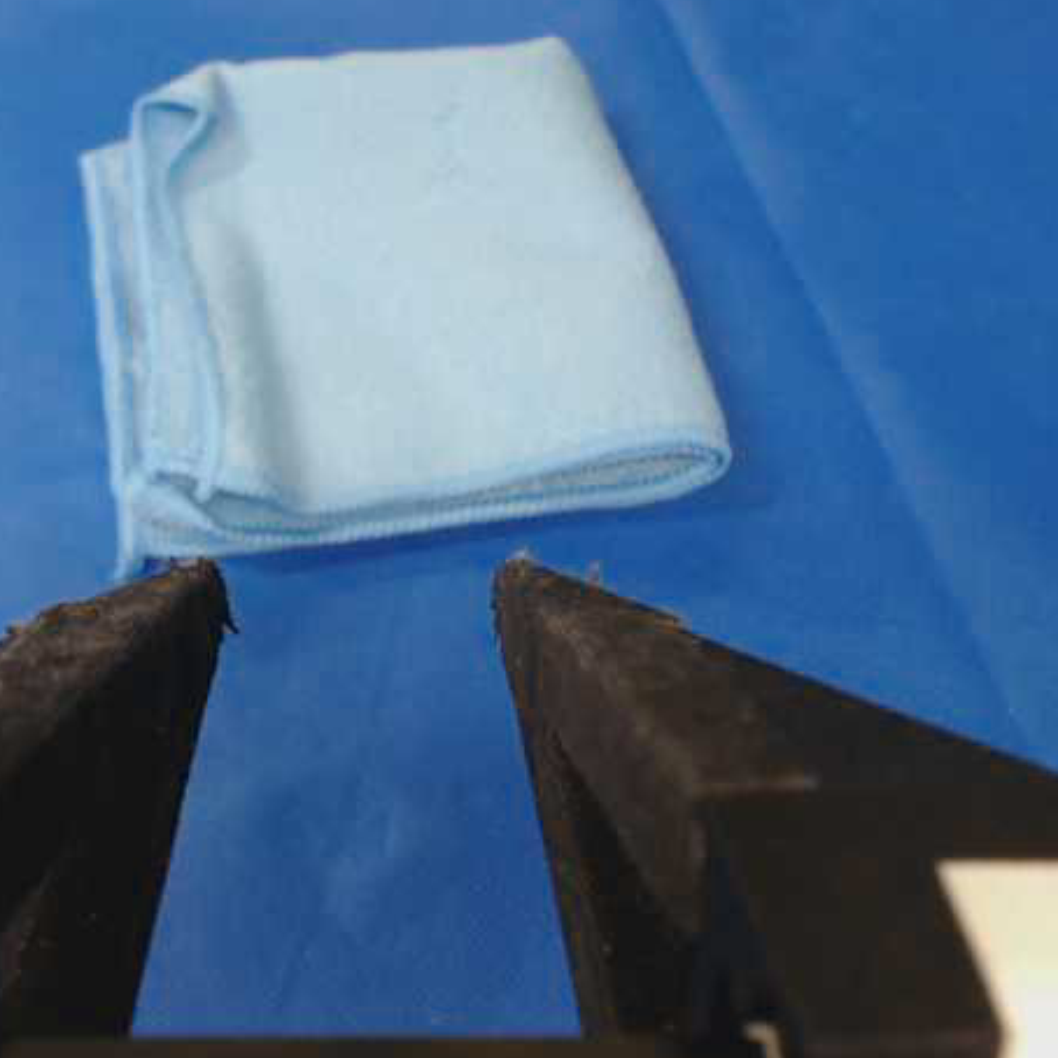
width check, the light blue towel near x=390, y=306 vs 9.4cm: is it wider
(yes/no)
yes
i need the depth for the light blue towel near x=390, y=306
approximately 38cm
